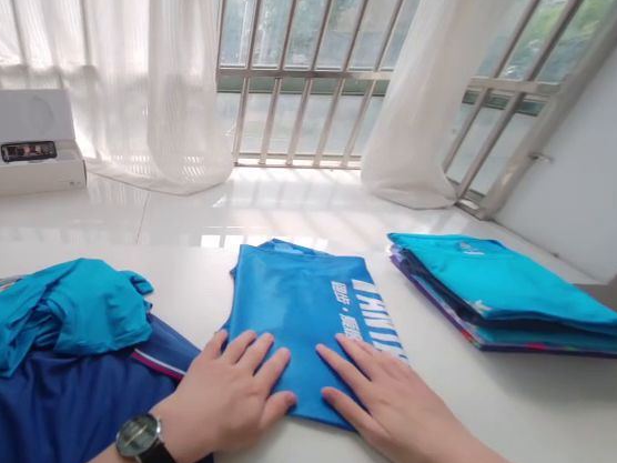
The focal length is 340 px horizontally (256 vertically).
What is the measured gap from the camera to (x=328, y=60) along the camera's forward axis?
3.460 feet

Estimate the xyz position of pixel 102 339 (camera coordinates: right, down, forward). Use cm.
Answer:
(-24.0, 17.7, 39.5)

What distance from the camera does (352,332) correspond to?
1.791 feet

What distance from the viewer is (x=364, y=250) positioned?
2.850 ft

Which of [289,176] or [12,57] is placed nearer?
[12,57]

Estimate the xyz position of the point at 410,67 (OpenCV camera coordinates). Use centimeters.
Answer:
(28.0, -59.8, 102.4)

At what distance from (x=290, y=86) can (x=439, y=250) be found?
799 mm

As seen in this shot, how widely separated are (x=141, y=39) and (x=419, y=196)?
1.006m

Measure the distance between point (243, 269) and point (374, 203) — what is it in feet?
2.208

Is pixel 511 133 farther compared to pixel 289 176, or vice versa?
pixel 289 176

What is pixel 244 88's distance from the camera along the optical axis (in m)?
1.020

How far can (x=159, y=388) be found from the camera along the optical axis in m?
0.388

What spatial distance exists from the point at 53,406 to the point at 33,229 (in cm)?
130.3

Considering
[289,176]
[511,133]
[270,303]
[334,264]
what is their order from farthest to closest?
[289,176] → [511,133] → [334,264] → [270,303]

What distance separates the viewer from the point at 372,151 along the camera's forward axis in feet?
3.860

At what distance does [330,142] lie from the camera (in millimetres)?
1292

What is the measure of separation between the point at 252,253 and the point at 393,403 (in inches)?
11.97

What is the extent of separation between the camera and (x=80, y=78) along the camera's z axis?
0.822 m

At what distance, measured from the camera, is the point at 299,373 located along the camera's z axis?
460 mm

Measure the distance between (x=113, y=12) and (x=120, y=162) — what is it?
58.0 centimetres

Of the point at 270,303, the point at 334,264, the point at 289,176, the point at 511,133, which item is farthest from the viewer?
the point at 289,176

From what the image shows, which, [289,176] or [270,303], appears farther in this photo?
[289,176]

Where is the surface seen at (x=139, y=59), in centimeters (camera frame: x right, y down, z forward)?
(-44.7, -64.6, 80.6)
